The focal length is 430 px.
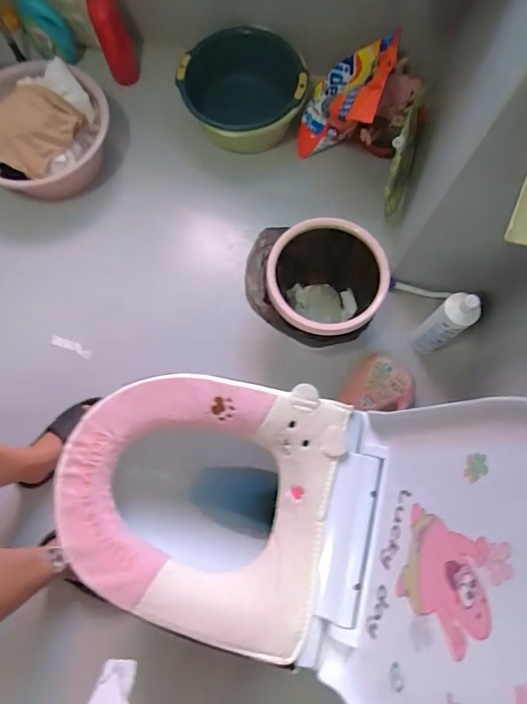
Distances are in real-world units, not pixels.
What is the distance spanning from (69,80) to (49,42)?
1.143 ft

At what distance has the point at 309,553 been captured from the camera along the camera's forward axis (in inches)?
24.50

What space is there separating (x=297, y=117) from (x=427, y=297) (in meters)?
0.640

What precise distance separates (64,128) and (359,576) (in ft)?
4.397

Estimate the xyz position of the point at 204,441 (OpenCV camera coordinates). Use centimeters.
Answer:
(-11.0, 16.6, 80.2)

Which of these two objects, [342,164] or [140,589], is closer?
[140,589]

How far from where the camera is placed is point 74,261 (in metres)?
1.376

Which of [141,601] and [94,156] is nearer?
[141,601]

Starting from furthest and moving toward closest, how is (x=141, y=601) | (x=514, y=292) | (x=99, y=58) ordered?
(x=99, y=58) > (x=514, y=292) > (x=141, y=601)

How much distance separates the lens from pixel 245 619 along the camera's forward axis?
60.2 centimetres

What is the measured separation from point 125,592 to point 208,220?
3.517 feet

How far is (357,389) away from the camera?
106.0cm

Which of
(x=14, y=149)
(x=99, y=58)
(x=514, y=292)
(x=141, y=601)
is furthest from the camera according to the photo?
(x=99, y=58)

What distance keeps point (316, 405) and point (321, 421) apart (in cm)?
2.5

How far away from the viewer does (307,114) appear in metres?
1.227

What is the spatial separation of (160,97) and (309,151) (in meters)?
0.486

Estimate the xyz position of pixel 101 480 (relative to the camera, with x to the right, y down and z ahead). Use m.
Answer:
(-0.250, 0.198, 0.662)

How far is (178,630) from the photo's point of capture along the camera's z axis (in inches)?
23.57

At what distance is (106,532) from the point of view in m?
0.639

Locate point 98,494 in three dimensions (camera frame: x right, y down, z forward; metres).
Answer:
(-0.252, 0.217, 0.655)

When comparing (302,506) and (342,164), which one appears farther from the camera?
(342,164)

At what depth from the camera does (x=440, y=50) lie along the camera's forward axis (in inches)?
54.73

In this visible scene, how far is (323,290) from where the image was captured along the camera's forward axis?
1149mm
